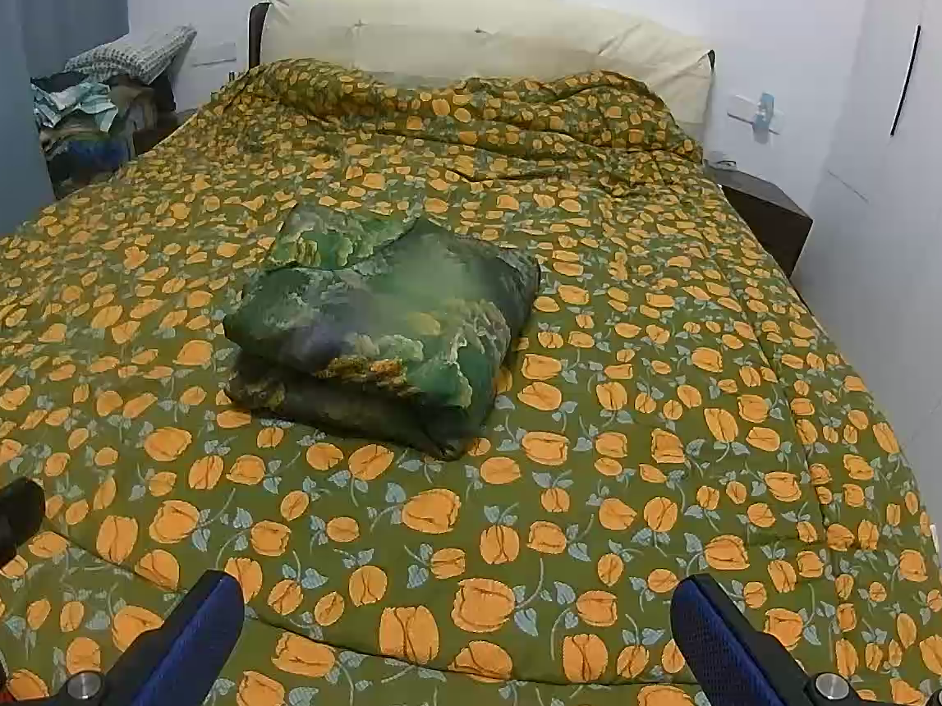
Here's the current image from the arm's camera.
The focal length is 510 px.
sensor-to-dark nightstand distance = 140.5 centimeters.
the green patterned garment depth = 45.2 centimeters.
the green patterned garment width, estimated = 27.6 centimeters.
